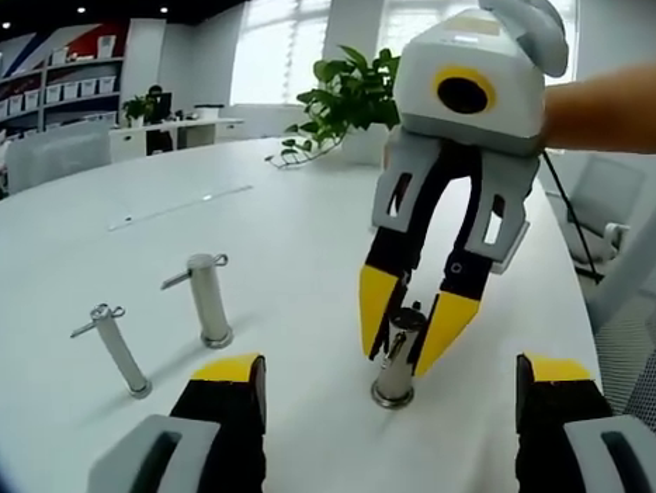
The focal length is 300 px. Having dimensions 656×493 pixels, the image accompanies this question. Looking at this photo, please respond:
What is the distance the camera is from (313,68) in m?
0.783

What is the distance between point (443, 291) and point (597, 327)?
0.854ft

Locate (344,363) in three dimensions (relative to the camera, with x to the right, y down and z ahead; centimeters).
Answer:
(0.9, 7.9, 19.0)

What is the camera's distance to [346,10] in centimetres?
228.4

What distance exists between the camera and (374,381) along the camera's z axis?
17.1cm

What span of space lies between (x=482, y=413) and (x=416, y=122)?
17.8 cm

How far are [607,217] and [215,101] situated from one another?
4776 millimetres

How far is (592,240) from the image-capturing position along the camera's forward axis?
1.106 metres

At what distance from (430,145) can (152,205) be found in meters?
0.459

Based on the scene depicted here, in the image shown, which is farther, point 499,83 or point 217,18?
point 217,18

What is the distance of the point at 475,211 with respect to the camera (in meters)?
0.136

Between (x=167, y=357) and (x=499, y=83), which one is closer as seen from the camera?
(x=499, y=83)

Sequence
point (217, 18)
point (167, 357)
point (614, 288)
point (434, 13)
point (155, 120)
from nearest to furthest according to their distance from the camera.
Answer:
point (167, 357)
point (614, 288)
point (434, 13)
point (155, 120)
point (217, 18)

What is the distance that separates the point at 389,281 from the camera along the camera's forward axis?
145mm

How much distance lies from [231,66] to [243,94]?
577 millimetres

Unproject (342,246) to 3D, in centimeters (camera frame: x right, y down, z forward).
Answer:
(1.7, 0.0, 35.1)

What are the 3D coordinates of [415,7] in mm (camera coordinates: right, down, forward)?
(660, -2120, 1920)

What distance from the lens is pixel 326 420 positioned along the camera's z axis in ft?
0.486

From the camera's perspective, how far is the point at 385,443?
0.439 feet

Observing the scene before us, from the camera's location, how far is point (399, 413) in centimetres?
15.1

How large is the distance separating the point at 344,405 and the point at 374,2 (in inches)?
121.69

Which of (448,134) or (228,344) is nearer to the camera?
(448,134)

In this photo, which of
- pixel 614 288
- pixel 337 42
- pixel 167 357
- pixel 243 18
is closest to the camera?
pixel 167 357
